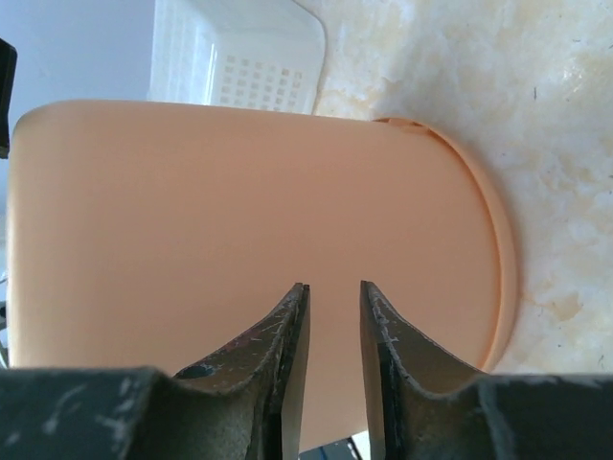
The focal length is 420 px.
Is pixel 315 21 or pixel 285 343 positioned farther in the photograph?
pixel 315 21

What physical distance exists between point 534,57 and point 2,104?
0.281 meters

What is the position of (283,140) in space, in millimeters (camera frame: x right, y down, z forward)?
(-11, -45, 210)

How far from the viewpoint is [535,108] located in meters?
0.232

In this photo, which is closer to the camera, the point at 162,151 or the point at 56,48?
the point at 162,151

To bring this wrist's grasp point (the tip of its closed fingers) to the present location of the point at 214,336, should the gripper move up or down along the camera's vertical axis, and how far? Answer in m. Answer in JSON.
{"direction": "down", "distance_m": 0.020}

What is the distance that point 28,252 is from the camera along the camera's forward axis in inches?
6.18

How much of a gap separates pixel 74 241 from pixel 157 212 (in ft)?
0.099

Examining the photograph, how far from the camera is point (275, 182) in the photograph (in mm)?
193

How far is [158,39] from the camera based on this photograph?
60.2cm

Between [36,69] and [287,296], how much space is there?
0.770 m

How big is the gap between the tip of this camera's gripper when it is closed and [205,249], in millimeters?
57

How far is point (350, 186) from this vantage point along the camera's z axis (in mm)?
209

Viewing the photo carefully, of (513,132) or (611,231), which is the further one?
(513,132)

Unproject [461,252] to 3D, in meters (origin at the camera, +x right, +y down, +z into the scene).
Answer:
(0.088, 0.013, 0.227)

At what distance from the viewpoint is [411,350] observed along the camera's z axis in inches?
3.28

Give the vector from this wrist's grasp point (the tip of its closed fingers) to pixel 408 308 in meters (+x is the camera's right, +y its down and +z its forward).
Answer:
(0.042, 0.018, 0.059)

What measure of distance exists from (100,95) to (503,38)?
72.2cm

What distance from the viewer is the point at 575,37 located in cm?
21.0

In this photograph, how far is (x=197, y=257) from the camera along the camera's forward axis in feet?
0.556

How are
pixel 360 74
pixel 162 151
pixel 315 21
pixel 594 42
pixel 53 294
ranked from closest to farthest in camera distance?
pixel 53 294, pixel 162 151, pixel 594 42, pixel 360 74, pixel 315 21

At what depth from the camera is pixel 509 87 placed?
247 millimetres

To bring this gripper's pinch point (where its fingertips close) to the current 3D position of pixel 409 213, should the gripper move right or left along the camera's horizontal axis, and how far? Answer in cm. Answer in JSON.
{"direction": "right", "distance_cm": 4.5}

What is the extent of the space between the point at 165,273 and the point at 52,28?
689 mm

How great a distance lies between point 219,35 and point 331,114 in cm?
13.0

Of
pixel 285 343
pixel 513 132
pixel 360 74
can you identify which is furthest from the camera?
pixel 360 74

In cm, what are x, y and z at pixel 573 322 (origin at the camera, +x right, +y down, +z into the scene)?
(15.2, 5.3, 22.0)
